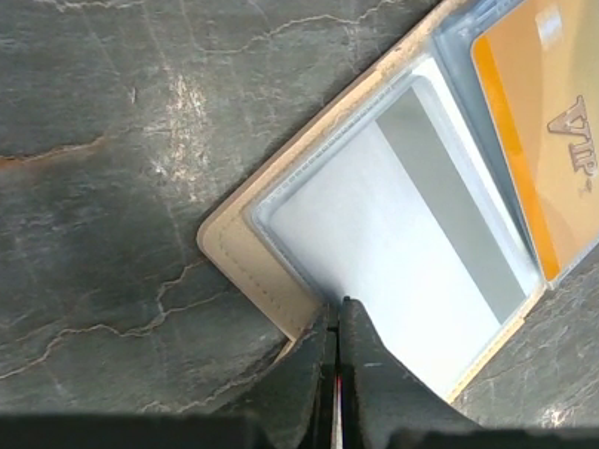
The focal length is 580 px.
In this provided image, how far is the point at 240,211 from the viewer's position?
135 mm

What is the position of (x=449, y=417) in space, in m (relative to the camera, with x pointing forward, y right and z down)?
(0.078, 0.021, 0.027)

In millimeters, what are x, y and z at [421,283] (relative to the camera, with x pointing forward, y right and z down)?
(162, 35, 17)

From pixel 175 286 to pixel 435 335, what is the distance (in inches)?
3.16

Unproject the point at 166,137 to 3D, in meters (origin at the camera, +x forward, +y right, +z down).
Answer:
(0.123, -0.027, -0.018)

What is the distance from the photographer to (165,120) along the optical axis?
12.2cm

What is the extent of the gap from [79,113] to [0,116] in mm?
13

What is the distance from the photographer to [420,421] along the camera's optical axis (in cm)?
7.5

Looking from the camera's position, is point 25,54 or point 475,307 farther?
point 475,307

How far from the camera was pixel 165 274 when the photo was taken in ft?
0.43

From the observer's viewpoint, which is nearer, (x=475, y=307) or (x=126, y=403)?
(x=126, y=403)

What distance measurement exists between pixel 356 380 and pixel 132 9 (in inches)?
3.14

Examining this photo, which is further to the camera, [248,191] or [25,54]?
[248,191]

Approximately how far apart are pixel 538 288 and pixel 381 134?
0.281 feet

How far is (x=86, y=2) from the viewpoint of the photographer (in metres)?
0.11

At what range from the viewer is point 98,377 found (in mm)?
131

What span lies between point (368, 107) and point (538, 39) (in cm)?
5.3

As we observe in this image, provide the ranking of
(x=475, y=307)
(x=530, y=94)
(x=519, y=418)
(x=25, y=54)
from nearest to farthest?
(x=25, y=54)
(x=530, y=94)
(x=475, y=307)
(x=519, y=418)

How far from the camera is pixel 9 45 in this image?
4.16 inches

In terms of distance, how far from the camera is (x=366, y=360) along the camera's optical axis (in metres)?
0.10

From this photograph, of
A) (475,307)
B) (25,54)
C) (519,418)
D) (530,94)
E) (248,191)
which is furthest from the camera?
(519,418)

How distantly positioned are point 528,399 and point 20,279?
18.1 centimetres

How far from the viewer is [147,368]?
0.14m
